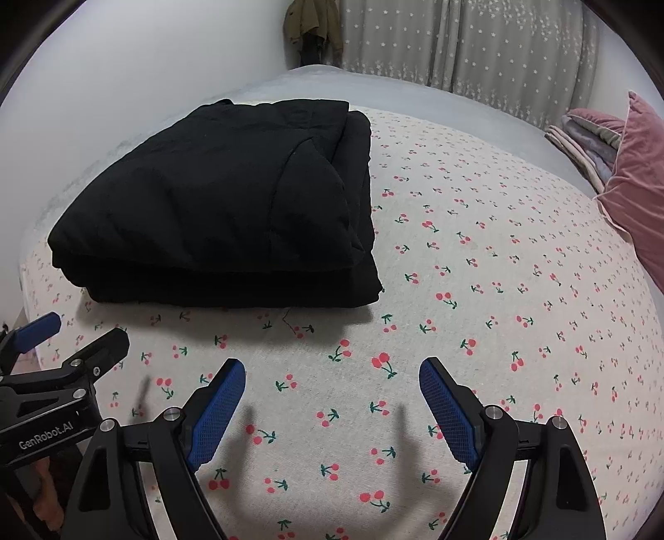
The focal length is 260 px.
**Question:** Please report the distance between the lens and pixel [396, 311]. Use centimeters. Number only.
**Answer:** 16.8

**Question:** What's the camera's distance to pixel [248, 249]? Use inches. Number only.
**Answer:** 4.7

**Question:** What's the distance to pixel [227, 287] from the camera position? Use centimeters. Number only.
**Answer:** 16.3

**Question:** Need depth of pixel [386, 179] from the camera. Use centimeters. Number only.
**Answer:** 27.2

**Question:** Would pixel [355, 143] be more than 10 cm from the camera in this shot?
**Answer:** Yep.

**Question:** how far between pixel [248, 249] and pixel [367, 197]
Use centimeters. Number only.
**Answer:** 12.0

